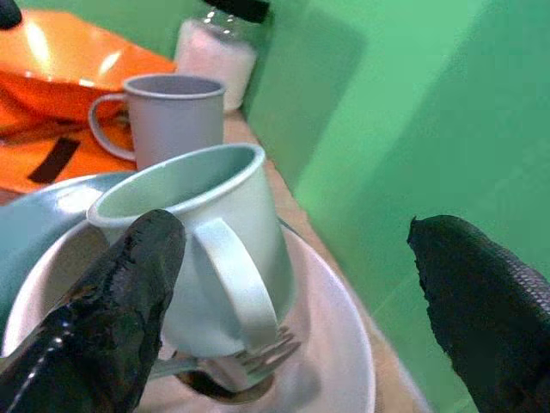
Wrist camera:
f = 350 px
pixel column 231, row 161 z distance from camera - 0.185 m
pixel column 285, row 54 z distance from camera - 0.406 m
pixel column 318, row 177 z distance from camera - 0.341 m
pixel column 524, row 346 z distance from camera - 0.060 m
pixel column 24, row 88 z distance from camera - 0.277 m
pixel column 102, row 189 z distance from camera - 0.240 m
